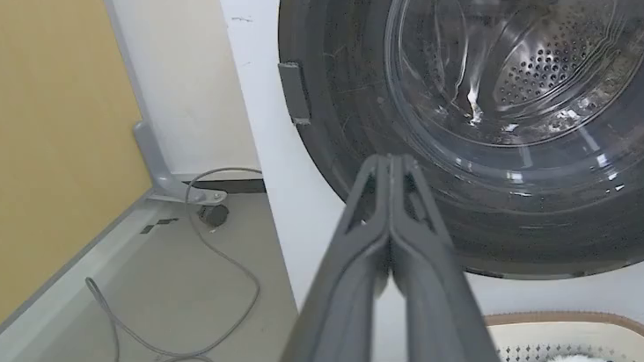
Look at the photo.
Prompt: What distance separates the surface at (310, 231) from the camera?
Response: 54.8 centimetres

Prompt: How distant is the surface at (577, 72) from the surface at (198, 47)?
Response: 87.2 centimetres

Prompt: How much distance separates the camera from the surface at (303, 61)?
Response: 40.6 centimetres

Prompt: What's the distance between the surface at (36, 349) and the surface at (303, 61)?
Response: 81.7 centimetres

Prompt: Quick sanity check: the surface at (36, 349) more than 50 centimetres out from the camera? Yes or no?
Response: yes

